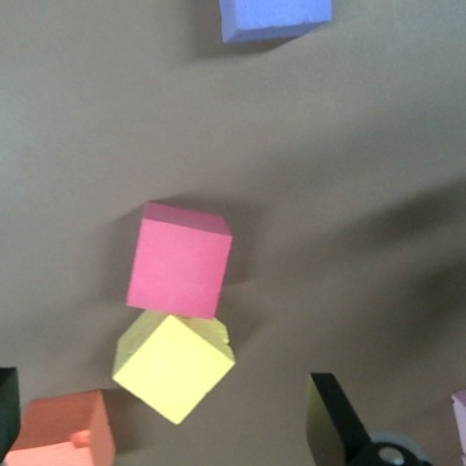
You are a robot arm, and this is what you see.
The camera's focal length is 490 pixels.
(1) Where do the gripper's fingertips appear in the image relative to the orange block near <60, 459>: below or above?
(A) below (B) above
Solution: B
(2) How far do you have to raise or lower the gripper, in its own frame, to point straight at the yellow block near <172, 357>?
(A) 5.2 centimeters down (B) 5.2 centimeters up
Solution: A
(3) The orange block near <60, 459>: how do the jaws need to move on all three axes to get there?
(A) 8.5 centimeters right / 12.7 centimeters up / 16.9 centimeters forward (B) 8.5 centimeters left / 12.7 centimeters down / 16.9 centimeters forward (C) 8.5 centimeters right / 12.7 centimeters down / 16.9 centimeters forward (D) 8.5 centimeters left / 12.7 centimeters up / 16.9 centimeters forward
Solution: B
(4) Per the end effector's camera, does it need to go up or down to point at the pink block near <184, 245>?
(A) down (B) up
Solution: B
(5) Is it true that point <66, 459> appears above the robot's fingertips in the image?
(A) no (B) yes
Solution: A
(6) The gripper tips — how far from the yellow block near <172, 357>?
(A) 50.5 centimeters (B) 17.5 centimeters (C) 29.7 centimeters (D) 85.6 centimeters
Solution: B
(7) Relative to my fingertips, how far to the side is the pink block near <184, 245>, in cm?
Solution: 0.3 centimeters right.
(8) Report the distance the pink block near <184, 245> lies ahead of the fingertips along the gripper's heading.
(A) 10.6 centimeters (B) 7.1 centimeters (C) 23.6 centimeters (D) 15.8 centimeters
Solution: D
